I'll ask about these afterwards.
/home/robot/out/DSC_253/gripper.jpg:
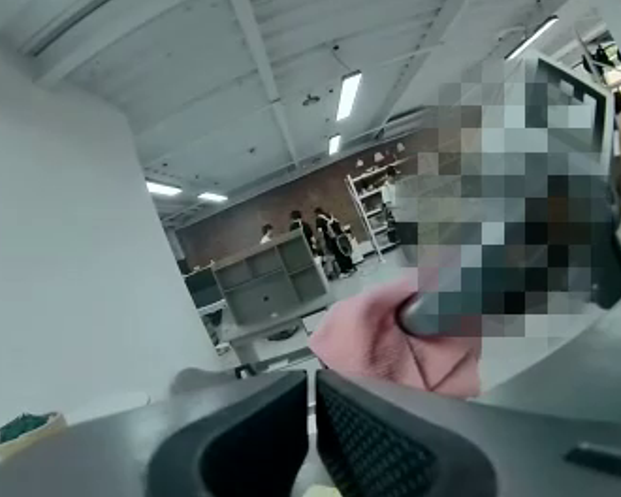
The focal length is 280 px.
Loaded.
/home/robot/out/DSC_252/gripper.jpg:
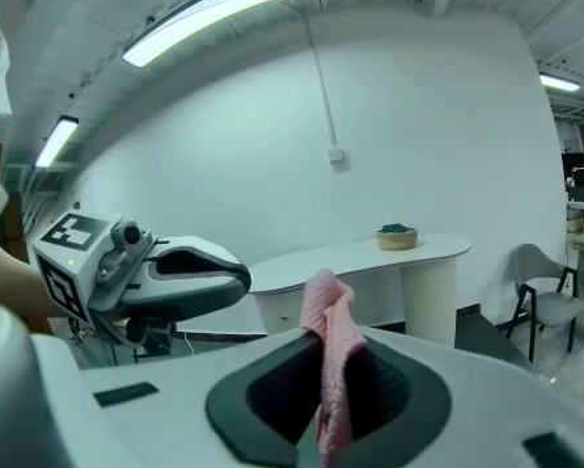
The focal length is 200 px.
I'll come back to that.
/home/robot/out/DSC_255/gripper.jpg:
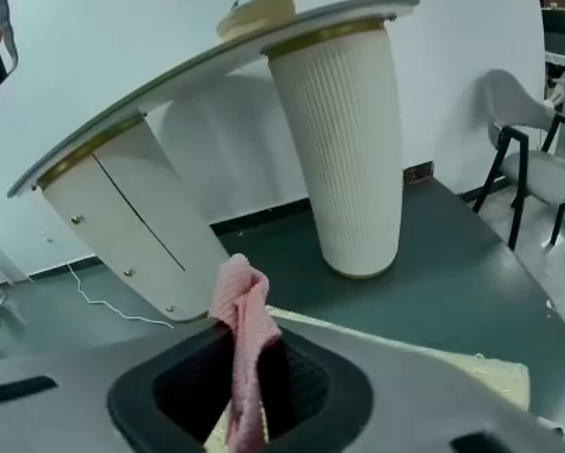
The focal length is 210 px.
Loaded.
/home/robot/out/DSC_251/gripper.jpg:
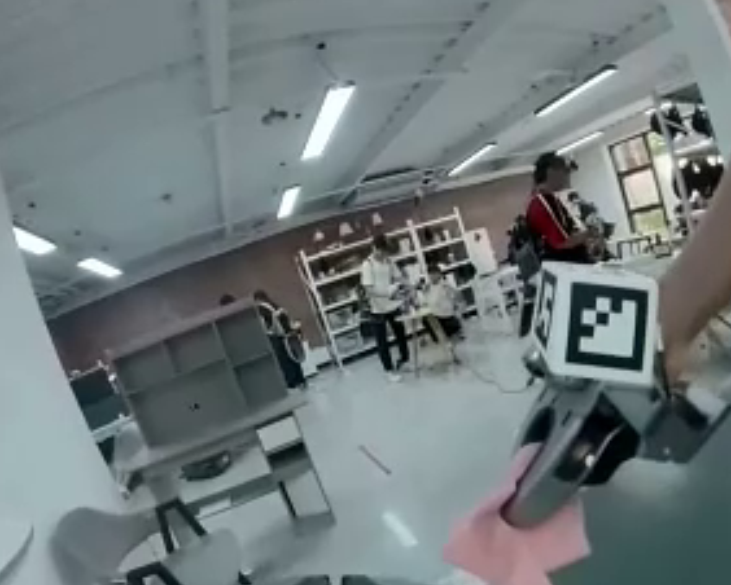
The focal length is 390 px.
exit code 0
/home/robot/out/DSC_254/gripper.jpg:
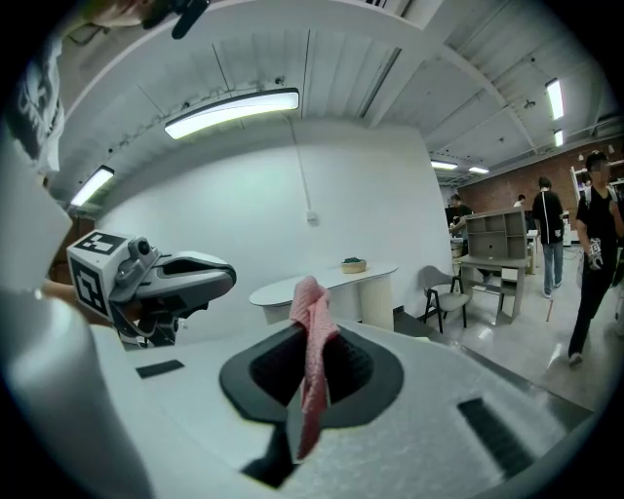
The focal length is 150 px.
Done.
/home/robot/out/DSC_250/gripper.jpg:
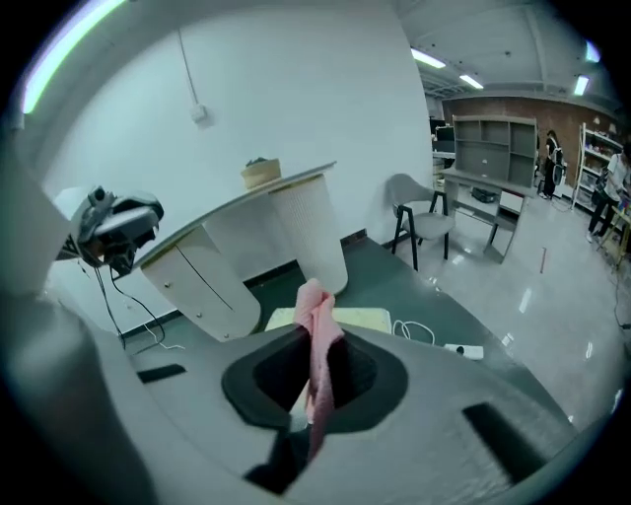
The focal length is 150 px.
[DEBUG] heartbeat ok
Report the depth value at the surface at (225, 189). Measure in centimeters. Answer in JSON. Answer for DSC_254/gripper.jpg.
{"result_cm": 138}
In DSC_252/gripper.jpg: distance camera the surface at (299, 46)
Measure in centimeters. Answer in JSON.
{"result_cm": 113}
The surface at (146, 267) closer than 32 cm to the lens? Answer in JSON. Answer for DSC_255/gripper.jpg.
{"result": false}
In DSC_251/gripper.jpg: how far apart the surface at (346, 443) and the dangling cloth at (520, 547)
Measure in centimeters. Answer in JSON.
{"result_cm": 283}
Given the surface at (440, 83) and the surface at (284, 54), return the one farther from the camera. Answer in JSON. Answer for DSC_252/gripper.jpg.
{"result": "surface at (284, 54)"}
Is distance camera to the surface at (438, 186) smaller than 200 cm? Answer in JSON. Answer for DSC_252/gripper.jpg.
{"result": true}
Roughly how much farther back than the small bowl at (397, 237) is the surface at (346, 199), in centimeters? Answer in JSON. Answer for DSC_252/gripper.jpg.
{"result_cm": 39}
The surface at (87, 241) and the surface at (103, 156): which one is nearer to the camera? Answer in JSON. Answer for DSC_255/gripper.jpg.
{"result": "surface at (103, 156)"}
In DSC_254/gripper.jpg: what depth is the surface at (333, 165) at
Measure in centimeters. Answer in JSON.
{"result_cm": 151}
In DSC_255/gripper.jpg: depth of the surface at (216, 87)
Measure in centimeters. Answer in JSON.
{"result_cm": 71}
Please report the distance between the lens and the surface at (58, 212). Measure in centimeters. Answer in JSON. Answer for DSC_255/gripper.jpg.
{"result_cm": 37}
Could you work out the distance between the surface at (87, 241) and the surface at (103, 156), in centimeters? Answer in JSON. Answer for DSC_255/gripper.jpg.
{"result_cm": 25}
